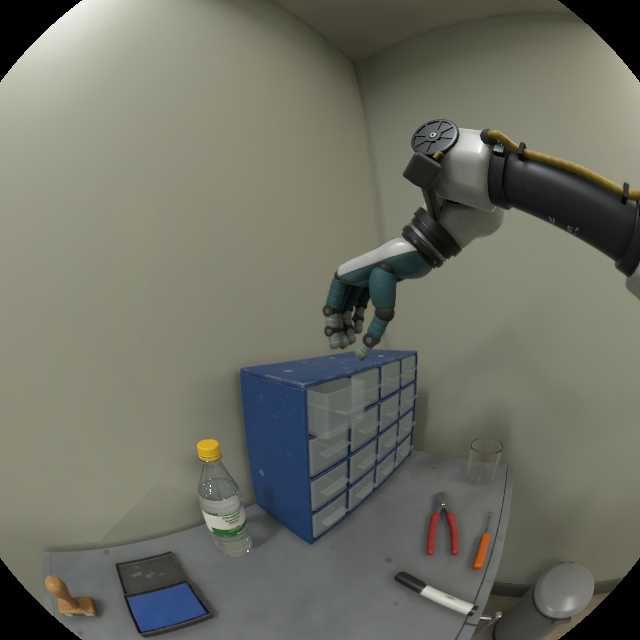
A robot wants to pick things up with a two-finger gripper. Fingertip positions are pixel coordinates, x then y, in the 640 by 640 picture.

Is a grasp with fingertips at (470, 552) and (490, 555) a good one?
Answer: Yes

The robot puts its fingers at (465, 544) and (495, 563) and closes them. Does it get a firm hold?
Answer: Yes

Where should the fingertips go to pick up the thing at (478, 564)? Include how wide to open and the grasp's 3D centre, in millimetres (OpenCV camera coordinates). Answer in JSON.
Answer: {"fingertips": [[469, 552], [490, 554]], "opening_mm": 37, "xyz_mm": [251, 366, 183]}

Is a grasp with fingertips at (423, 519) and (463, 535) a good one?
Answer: Yes

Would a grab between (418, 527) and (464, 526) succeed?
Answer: Yes

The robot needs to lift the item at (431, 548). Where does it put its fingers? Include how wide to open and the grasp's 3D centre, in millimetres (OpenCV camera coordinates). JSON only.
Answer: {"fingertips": [[423, 521], [460, 521]], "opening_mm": 71, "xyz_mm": [223, 369, 287]}

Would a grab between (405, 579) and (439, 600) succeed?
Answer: No

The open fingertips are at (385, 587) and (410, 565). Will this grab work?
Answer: No

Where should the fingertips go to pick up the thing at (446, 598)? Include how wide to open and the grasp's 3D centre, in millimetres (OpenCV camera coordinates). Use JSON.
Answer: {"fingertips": [[424, 605], [440, 588]], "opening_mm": 37, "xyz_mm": [149, 366, 134]}

